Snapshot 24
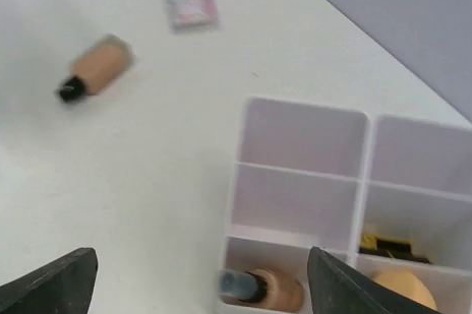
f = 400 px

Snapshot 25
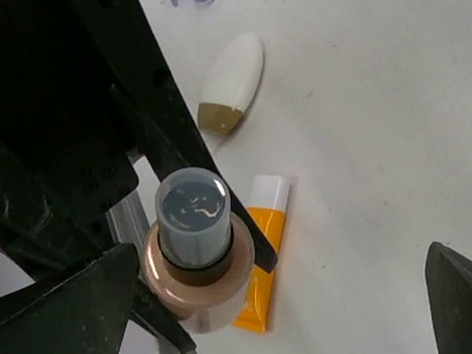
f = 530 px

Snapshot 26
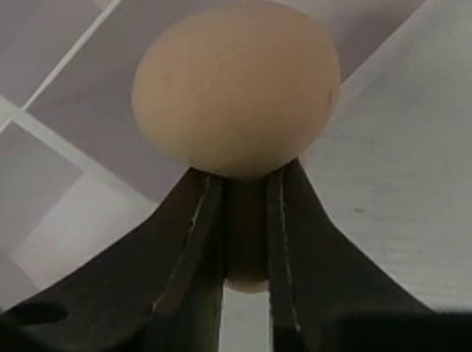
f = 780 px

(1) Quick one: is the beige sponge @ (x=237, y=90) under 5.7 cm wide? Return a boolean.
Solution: true
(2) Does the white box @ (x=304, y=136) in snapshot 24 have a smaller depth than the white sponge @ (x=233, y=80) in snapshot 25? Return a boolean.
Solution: true
